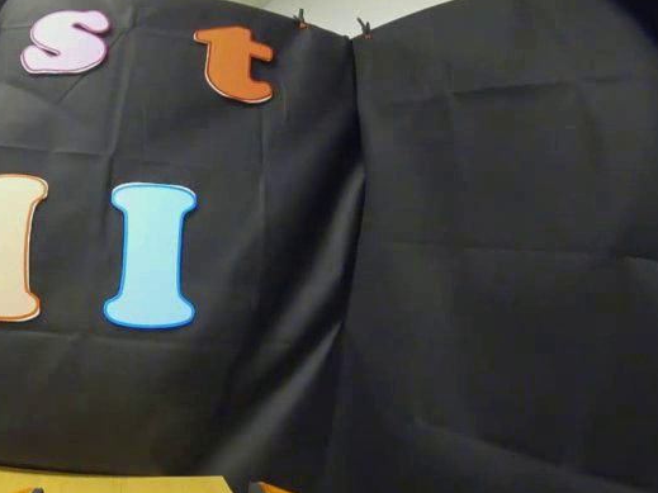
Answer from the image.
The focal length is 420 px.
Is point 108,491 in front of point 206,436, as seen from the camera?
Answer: Yep.
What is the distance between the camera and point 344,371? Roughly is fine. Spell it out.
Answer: Nine hundred twenty-two millimetres.
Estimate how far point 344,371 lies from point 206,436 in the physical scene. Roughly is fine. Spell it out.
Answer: Three hundred sixty millimetres.
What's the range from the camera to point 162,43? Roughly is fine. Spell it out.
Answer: Eight hundred twenty-six millimetres.
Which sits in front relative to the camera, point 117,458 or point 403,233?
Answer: Point 117,458.
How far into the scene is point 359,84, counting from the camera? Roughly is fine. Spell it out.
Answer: One thousand seventy-seven millimetres.
